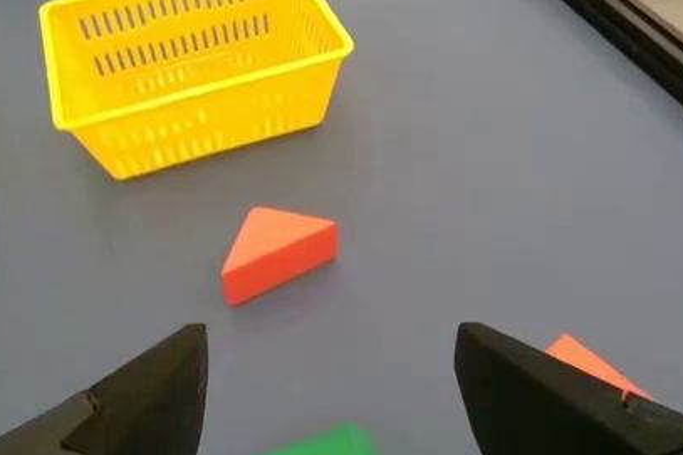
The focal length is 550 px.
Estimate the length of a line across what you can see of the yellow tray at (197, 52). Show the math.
Real size ≈ 14.7 cm
Opposite edges: (51, 98), (341, 26)
Size in pixels = √((341 - 51)² + (98 - 26)²) = 299 px
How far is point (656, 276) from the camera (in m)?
0.253
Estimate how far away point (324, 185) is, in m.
0.295
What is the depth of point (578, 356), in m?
0.203
